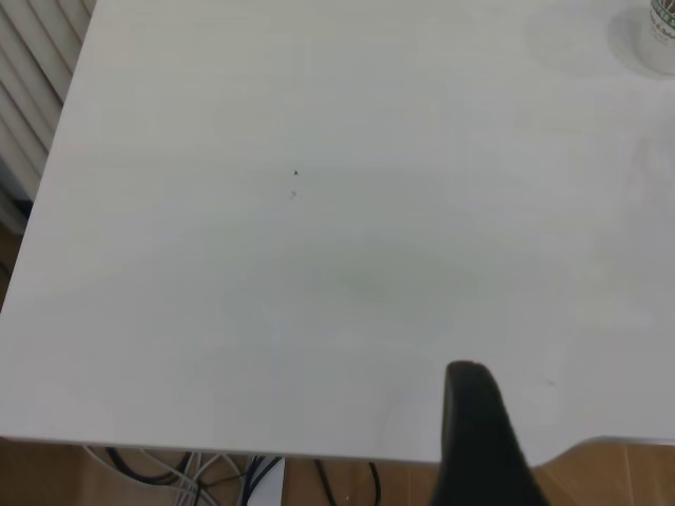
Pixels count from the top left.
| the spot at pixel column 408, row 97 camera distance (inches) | 23 |
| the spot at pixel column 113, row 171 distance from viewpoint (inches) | 22 |
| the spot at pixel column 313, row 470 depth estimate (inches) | 49 |
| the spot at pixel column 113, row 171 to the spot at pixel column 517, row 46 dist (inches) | 15 |
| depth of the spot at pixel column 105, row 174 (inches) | 22 |
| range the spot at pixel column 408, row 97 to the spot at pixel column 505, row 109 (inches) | 3 |
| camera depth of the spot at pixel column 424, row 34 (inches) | 24 |
